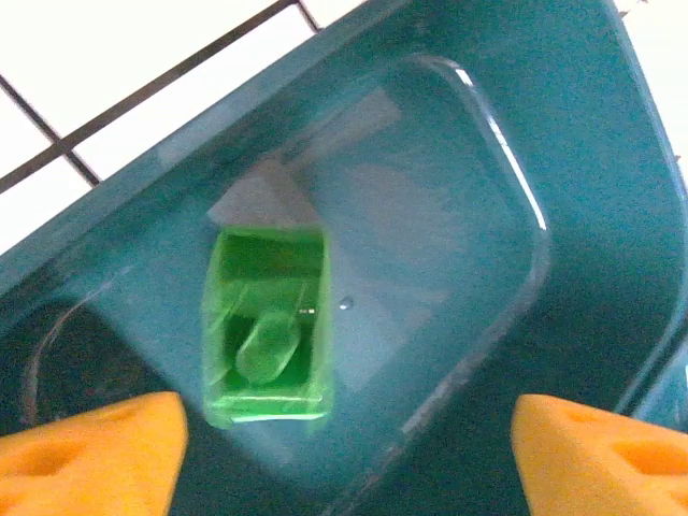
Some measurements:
Input: What is the distance between the camera and the surface at (467,243)?
Output: roughly 19.7 cm
Input: closer to camera: the surface at (636,157) or the surface at (601,490)?
Output: the surface at (601,490)
Input: what depth is the surface at (52,195) at
Output: roughly 13.1 cm
Input: please estimate depth for the surface at (205,381)
Output: roughly 15.3 cm
Input: How far would I have to move to get from the surface at (52,195) to the surface at (601,490) in a straight line?
Output: roughly 15.7 cm
Input: Depth reading at the surface at (300,140)?
Output: roughly 15.9 cm
Input: How much distance separates the camera from the surface at (219,86)?
Output: roughly 15.0 cm
Input: Not the pixel distance, the real one: how far is the surface at (205,381) from the surface at (636,157)?
Output: roughly 18.5 cm
